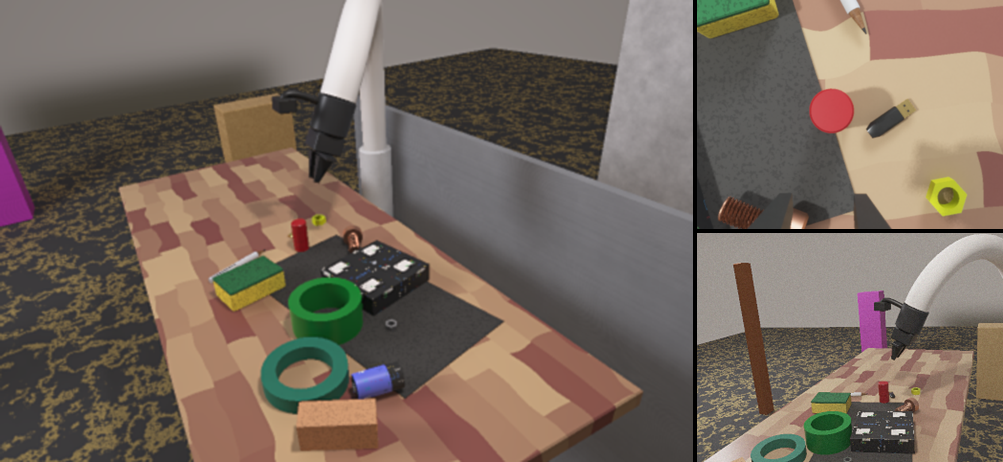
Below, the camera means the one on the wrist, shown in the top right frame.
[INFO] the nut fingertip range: 6.4 inches.
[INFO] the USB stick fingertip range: 5.5 inches.
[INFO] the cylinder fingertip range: 3.4 inches.
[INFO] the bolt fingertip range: 5.3 inches.
